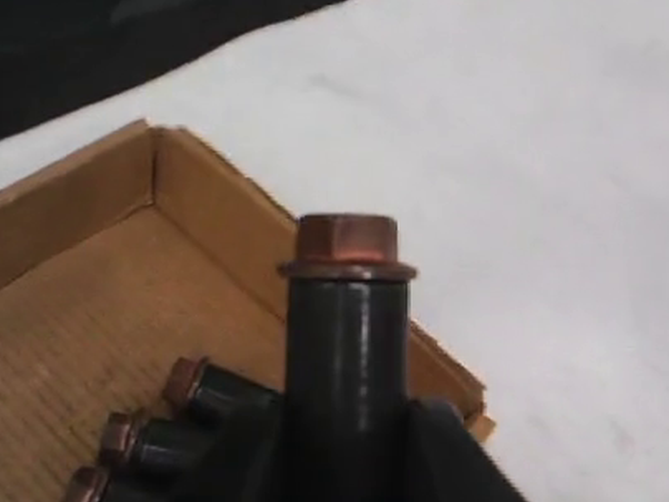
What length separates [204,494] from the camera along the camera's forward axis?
0.087 metres

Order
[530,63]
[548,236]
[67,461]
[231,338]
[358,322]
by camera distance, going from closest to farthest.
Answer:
[358,322] → [67,461] → [231,338] → [548,236] → [530,63]

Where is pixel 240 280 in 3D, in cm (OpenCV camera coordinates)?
(-3.4, 1.1, 30.0)

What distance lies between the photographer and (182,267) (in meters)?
0.299

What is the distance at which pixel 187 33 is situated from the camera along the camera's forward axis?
37.6cm

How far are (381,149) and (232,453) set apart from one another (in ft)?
0.919

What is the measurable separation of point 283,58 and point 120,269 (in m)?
0.144

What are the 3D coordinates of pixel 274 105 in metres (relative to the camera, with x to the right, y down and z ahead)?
(-0.027, -0.065, 0.364)

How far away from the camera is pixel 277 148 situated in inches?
13.74

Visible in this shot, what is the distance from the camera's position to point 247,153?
342 millimetres

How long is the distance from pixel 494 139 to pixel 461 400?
0.552 feet

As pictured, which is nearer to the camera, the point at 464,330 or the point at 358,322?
the point at 358,322

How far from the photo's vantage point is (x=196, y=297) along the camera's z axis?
293 millimetres

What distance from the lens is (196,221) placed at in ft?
0.990

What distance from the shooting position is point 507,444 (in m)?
0.295

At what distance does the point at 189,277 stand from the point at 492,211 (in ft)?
0.463

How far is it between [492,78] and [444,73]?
0.027 m

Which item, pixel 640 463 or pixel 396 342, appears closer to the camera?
pixel 396 342

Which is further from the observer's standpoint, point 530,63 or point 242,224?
point 530,63

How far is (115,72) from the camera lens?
0.350 metres

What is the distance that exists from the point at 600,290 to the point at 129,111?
0.213 metres

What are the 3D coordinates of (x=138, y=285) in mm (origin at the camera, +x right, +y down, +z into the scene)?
(-69, 12, 289)

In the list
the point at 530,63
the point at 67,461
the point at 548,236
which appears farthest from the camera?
the point at 530,63
